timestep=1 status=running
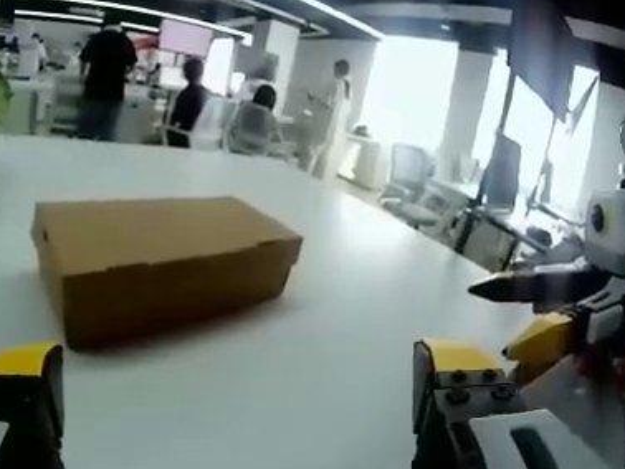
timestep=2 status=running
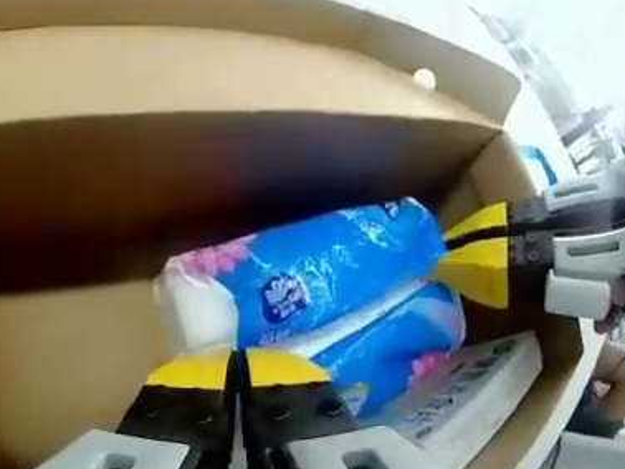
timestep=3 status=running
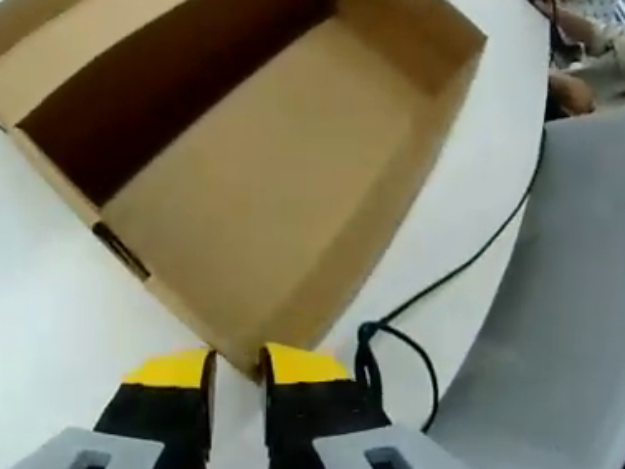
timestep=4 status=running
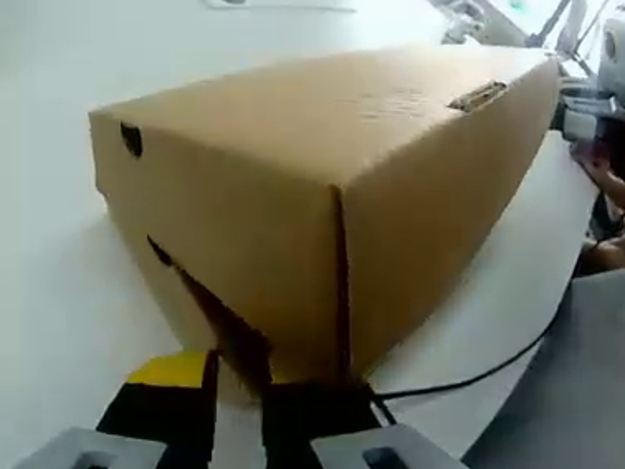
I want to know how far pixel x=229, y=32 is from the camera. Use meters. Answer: 0.37
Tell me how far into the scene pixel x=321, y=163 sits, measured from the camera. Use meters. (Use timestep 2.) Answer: 0.14
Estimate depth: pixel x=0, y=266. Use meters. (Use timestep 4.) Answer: 0.16
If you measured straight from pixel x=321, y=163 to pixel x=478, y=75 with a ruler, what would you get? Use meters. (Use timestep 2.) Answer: 0.15
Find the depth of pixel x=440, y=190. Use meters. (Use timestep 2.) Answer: 0.23
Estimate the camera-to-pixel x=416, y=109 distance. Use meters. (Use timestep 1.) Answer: 4.96
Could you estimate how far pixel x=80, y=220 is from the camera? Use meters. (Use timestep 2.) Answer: 0.11
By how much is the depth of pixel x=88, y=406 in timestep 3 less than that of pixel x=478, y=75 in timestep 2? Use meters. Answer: 0.04
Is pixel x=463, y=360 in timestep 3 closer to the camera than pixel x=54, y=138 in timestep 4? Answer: No.
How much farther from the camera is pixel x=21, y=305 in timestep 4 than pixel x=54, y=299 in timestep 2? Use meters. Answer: 0.04
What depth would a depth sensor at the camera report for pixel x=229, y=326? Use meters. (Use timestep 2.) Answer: 0.12
